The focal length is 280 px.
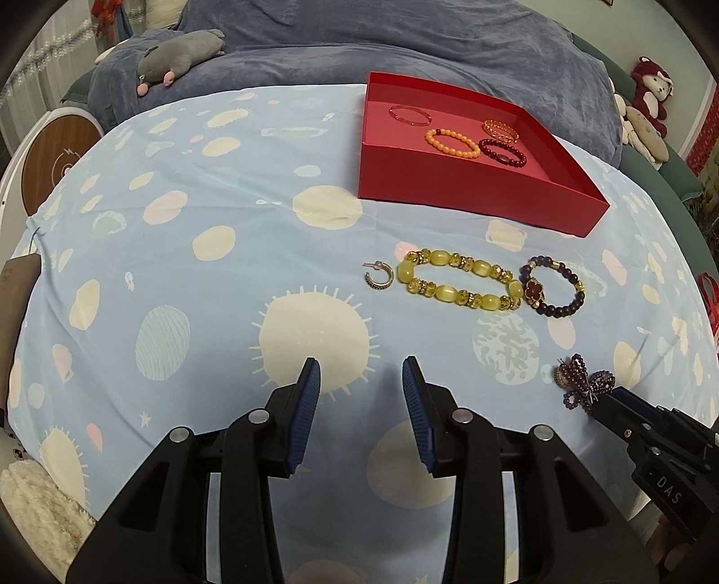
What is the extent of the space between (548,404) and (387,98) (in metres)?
0.401

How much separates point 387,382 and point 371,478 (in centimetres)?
5.1

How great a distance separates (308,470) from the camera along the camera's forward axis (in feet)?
0.364

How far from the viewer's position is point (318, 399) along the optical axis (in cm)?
13.0

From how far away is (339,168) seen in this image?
0.229m

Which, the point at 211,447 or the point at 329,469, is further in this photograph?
the point at 329,469

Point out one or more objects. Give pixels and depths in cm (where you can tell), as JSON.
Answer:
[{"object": "red box", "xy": [472, 189], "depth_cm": 18.8}, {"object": "hoop earring", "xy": [380, 277]}, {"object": "bed", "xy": [180, 252], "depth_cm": 17.0}, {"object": "dark bead bracelet", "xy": [555, 288]}, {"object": "yellow bead bracelet", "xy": [463, 281]}]

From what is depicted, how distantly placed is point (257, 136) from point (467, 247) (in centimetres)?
24.7

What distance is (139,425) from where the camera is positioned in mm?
106

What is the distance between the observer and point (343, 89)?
0.355 meters

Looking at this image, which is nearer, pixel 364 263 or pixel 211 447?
pixel 211 447

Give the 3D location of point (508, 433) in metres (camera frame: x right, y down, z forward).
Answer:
(0.048, 0.046, 0.072)

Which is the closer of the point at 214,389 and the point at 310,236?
the point at 214,389

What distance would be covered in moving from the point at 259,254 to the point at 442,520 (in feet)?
0.628

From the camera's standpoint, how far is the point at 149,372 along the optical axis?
124 mm

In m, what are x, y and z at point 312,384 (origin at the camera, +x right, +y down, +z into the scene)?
(-0.019, 0.037, 0.105)

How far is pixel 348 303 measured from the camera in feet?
0.525

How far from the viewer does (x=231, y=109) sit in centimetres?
30.7
